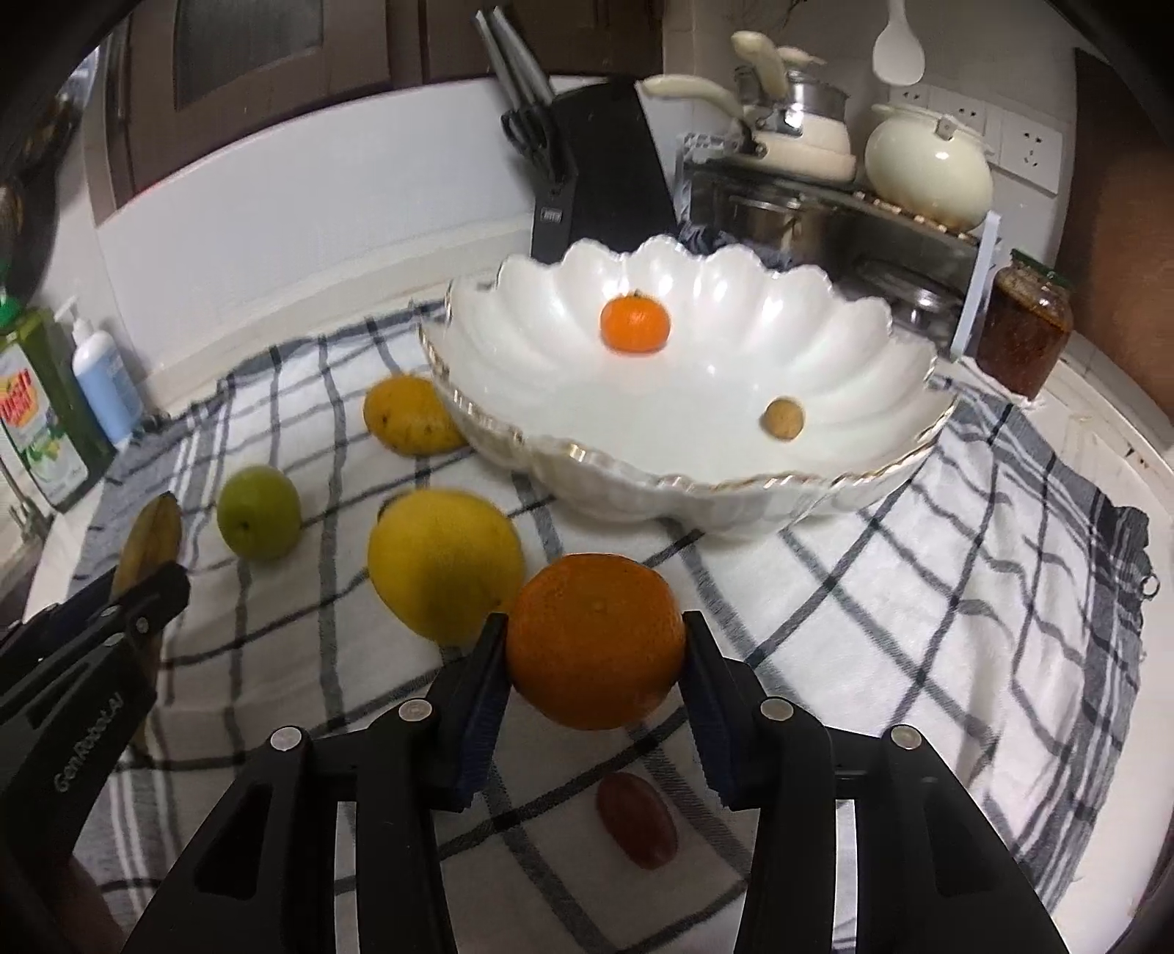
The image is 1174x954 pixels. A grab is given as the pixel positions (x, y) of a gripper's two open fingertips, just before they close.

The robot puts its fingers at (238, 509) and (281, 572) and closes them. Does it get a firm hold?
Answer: Yes

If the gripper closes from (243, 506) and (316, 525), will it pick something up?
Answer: Yes

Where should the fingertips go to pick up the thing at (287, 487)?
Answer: [[211, 580], [328, 476]]

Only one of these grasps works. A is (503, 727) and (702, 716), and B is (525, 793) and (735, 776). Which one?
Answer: B

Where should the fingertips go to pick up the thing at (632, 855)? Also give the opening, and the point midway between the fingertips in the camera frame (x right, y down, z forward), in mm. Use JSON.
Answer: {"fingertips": [[568, 834], [701, 806]], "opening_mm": 43, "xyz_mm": [13, 98, 115]}

